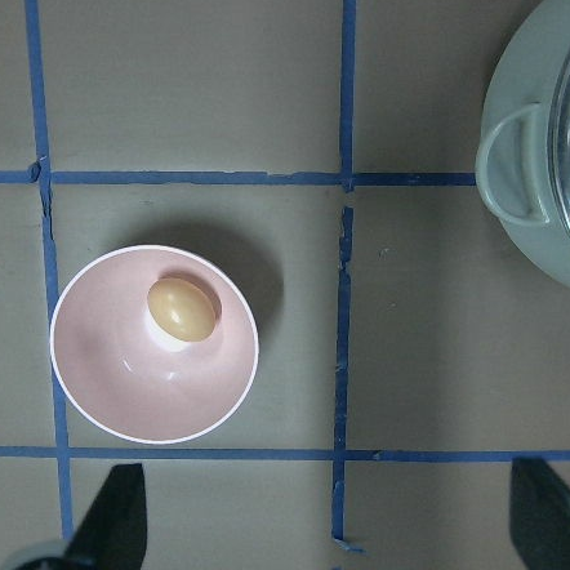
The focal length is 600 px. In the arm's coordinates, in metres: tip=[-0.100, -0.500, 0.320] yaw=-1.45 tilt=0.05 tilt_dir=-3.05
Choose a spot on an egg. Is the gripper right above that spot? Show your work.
Egg: at (179, 308)
Going straight down, the gripper lands at: (295, 269)
Error right in the image ≈ -0.089 m
Error up in the image ≈ -0.022 m
Image right, in the arm's axes = (cos(yaw), sin(yaw)) = (cos(-1.45), sin(-1.45)) = (0.121, -0.993)
Image up, in the arm's axes = (-sin(yaw), cos(yaw)) = (0.993, 0.121)
Move = error right × image right + error up × image up = -0.089 × (0.121, -0.993) + (-0.022) × (0.993, 0.121) = (-0.033, 0.086) m
Target = tip + move = (-0.100, -0.500) + (-0.033, 0.086) = (-0.133, -0.414) m
Length of the move = √((-0.033)² + 0.086²) = 0.092 m
Lined up (within 0.02 m)? 0.092 ≥ 0.02, so no
